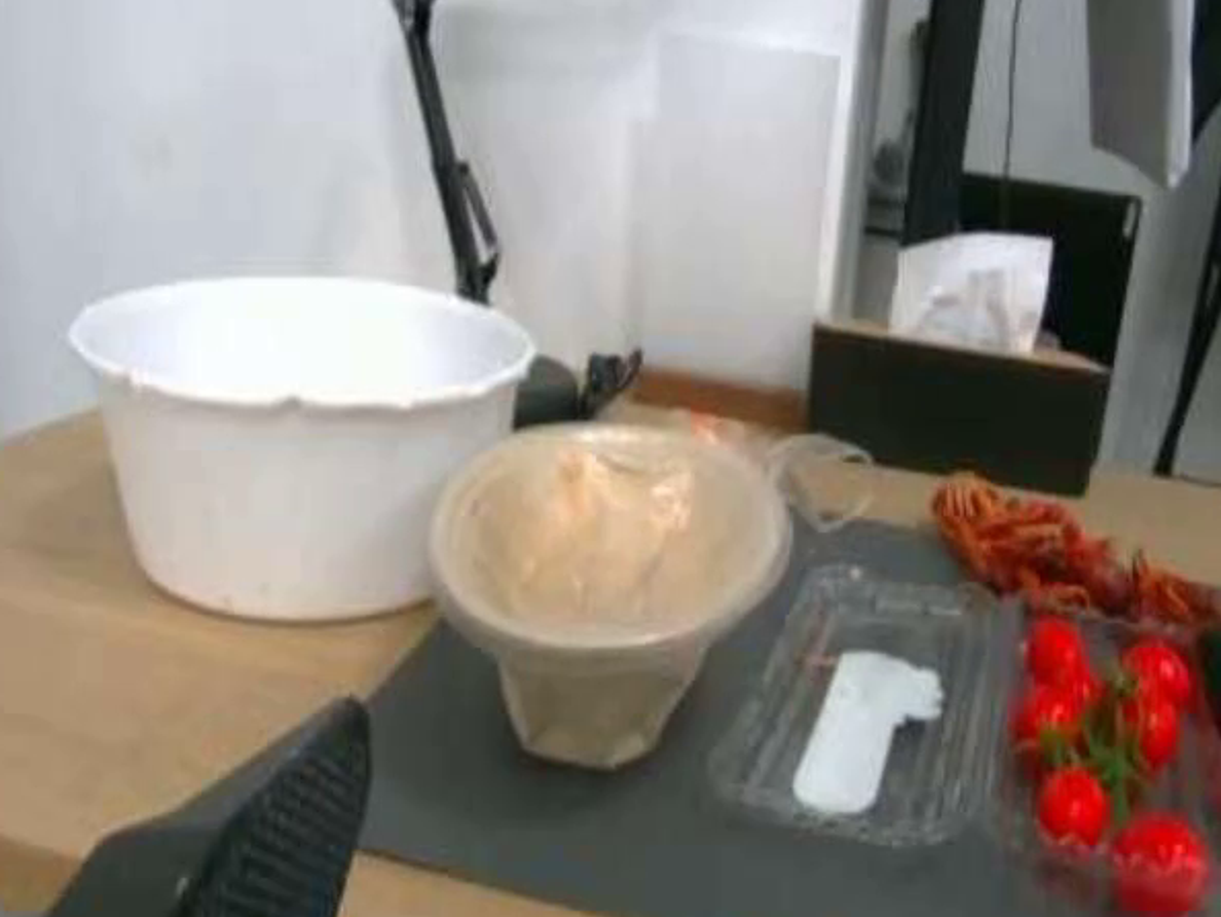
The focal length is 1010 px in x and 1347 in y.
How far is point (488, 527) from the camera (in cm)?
45.5
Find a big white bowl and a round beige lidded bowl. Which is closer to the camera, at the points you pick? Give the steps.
Big white bowl: at (292, 434), depth ≈ 45.2 cm
Round beige lidded bowl: at (603, 545), depth ≈ 50.6 cm
Compare the depths: 45.2 < 50.6
Closer: big white bowl
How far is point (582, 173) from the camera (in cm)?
90.6
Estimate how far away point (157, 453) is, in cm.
46.2
